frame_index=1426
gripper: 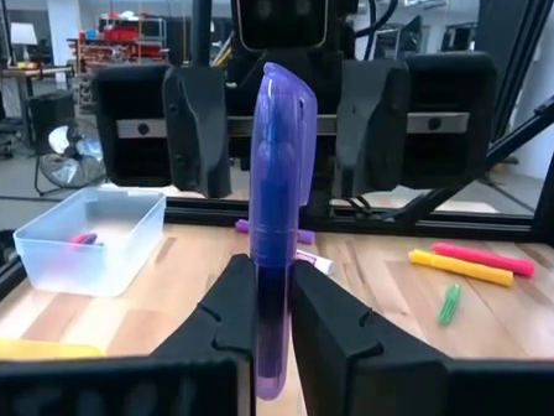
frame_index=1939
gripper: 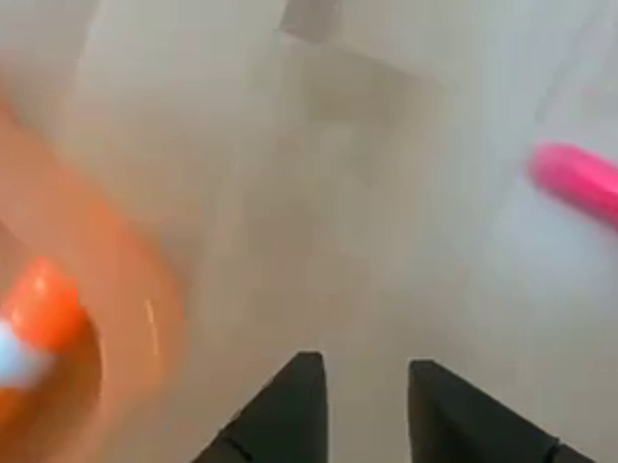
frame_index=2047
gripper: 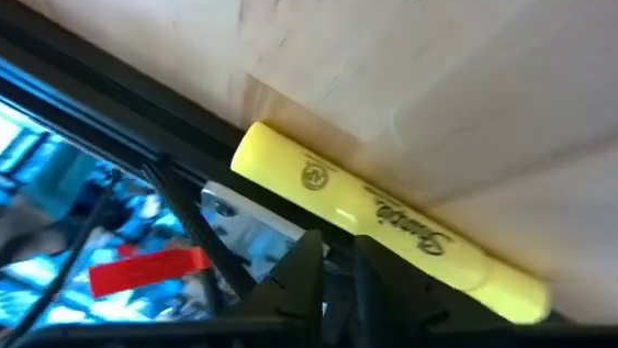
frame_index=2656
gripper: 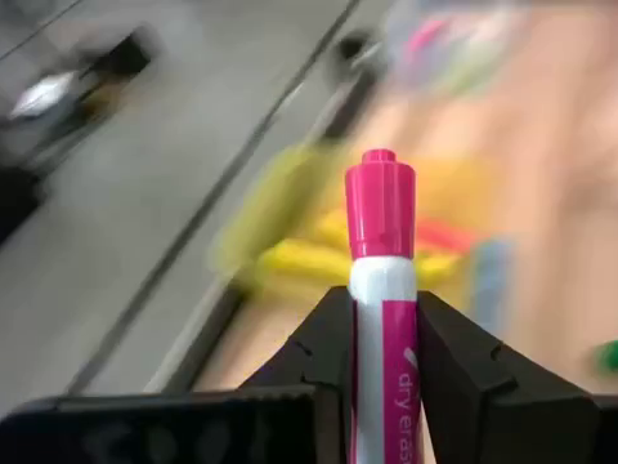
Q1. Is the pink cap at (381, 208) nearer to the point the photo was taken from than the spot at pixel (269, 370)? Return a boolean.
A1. false

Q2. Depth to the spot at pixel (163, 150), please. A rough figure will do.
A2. 222 cm

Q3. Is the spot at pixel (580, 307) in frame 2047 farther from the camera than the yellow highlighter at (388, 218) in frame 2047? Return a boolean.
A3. true

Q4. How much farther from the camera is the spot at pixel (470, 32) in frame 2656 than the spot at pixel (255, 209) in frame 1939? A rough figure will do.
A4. 29 cm

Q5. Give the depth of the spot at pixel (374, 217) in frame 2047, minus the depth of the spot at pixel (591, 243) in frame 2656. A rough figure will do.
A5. -18 cm

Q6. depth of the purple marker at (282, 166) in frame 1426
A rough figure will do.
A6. 9 cm

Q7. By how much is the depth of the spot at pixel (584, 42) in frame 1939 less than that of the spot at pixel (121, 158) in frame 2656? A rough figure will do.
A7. 217 cm

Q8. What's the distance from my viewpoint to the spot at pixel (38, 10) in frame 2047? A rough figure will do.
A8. 12 cm

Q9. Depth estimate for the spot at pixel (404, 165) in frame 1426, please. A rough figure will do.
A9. 21 cm

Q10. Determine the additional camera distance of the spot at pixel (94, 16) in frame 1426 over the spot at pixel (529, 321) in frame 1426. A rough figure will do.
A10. 403 cm

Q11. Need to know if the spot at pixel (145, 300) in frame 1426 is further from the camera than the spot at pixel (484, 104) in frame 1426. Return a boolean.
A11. true

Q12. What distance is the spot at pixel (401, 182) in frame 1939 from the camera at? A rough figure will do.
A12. 16 cm

